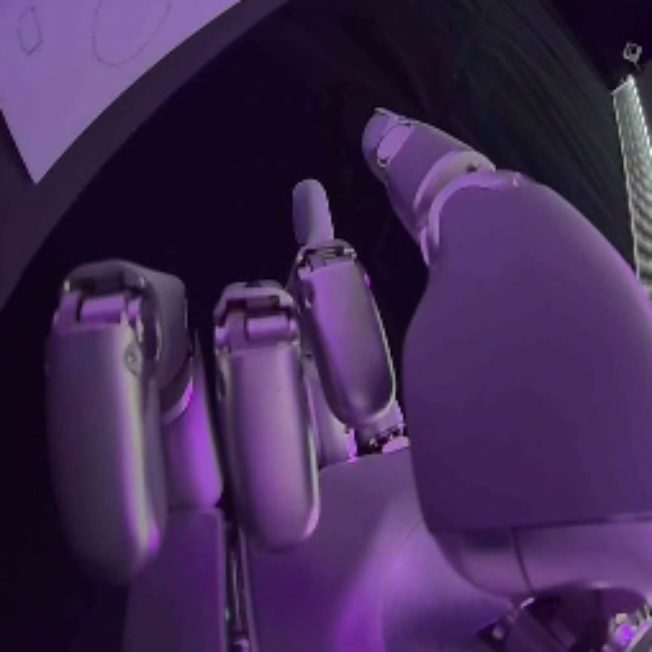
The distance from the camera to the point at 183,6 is 197 millimetres.
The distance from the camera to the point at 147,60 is 206 millimetres.
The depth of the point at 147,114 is 272 millimetres.
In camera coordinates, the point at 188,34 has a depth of 225 millimetres.
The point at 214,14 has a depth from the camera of 234 millimetres.
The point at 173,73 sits 267 millimetres from the camera.
